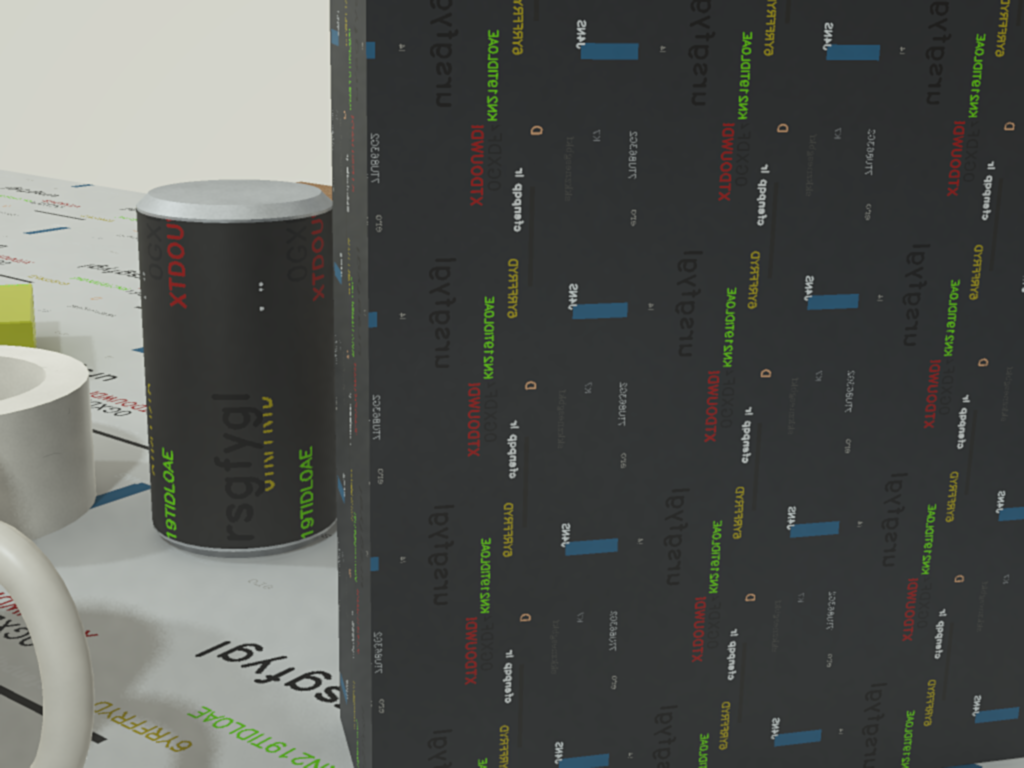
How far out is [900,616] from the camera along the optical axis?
365mm

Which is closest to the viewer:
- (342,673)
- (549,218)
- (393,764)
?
(549,218)

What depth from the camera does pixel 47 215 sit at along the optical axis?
1159 mm

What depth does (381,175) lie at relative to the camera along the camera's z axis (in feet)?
0.996

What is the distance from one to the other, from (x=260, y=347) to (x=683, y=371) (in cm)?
19.4

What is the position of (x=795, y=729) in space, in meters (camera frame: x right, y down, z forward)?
(0.071, 0.086, 0.367)

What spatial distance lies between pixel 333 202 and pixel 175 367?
0.151 meters

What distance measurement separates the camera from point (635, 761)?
0.358 metres

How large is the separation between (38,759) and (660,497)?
0.146m

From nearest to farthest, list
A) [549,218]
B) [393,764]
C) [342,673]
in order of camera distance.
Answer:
1. [549,218]
2. [393,764]
3. [342,673]

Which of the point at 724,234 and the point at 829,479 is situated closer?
the point at 724,234

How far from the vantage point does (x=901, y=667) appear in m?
0.369

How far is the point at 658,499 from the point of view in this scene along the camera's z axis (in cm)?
34.0

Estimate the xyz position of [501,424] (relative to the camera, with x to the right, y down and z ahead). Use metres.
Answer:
(-0.002, 0.009, 0.325)

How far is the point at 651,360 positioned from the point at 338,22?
104 millimetres

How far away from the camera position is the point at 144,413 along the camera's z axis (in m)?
0.664

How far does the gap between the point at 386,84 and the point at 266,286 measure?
19.1 cm

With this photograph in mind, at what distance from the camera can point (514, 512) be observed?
1.088ft

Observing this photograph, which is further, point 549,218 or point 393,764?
point 393,764

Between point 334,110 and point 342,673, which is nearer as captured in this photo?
point 334,110

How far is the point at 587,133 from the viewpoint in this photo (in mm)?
312

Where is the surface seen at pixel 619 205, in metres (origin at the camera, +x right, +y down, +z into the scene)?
(0.023, -0.039, 0.318)

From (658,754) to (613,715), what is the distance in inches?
0.67
